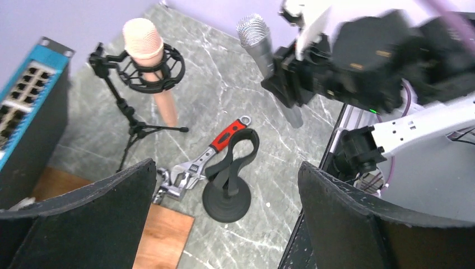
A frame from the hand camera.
Should a hand pushing the red-handled wrench near (187, 171) toward the gripper rest on its left side, camera's view?
1: yes
2: no
1
Using a depth slice that isolates whichever of the red-handled wrench near (187, 171) and the grey microphone near (252, 29) is nearer, would the slice contain the grey microphone near (252, 29)?
1: yes
2: no
1
In photo terms, if a rope tied to the black clip stand near (101, 65) is pulled leftwards, does the black clip stand near (101, 65) move away from the centre or toward the centre?
1: toward the centre
2: away from the centre
2
Looking from the bottom of the picture upward, is the red-handled wrench near (187, 171) seen earlier than the grey microphone near (252, 29)?
1: yes
2: no
1
